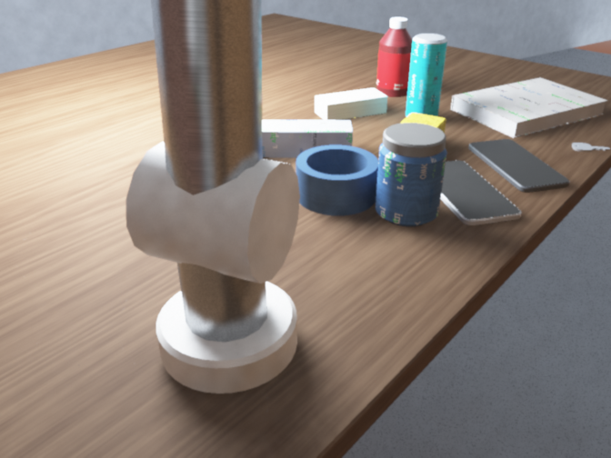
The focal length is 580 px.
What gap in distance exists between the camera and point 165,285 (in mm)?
573

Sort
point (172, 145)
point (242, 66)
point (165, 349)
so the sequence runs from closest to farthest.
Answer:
point (242, 66) < point (172, 145) < point (165, 349)

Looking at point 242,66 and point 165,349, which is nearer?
point 242,66

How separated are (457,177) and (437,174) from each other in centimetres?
13.4

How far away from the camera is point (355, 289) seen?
0.567m

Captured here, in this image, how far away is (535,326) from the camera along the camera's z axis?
1865mm

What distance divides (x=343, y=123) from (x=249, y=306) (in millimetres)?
456

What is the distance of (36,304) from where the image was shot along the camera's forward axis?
0.549 m

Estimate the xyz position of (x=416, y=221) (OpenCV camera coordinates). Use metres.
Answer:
(0.128, -0.009, 0.658)

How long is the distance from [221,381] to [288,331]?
6.6 centimetres

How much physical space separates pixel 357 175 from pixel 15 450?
0.433 meters

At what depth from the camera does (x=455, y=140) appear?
2.906ft

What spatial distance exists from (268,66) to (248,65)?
2.941 ft

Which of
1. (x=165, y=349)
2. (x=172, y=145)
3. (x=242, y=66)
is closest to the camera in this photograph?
(x=242, y=66)

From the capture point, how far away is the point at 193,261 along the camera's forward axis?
40.9 centimetres

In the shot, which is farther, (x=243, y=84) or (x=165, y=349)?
(x=165, y=349)

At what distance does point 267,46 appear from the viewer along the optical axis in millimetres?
1365

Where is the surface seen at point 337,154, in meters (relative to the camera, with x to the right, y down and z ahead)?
(0.042, -0.096, 0.744)

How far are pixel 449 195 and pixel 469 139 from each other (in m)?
0.213

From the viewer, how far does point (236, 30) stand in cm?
34.5

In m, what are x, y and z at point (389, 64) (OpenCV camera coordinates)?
(0.151, -0.294, 1.029)

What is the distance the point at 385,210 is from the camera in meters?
0.667

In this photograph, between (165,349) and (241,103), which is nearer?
(241,103)
